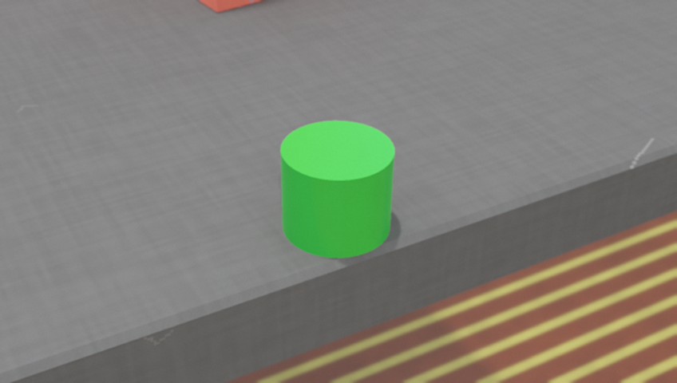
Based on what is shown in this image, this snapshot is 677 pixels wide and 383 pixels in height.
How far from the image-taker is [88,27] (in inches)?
14.97

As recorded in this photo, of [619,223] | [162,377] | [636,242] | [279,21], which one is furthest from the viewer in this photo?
[636,242]

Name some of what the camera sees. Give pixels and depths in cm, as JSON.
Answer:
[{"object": "cylinder", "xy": [337, 188], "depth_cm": 24.4}]

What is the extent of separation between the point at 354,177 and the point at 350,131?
0.078ft

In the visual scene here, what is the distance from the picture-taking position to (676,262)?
5.184ft

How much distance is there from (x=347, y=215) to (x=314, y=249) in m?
0.01

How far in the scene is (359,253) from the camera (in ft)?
0.85

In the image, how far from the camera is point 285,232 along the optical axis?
265mm

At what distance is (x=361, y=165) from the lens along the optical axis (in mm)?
249

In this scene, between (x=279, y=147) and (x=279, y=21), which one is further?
(x=279, y=21)

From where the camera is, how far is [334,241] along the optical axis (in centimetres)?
25.4

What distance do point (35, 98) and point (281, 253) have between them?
4.95 inches

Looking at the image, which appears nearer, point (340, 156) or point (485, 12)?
point (340, 156)

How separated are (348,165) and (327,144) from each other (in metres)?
0.01

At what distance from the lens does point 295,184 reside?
24.9 cm

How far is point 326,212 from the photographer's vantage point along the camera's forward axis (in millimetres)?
249

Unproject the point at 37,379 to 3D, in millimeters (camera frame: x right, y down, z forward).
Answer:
(-72, 45, 223)

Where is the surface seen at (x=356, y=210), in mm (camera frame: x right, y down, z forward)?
(5, 5, 249)
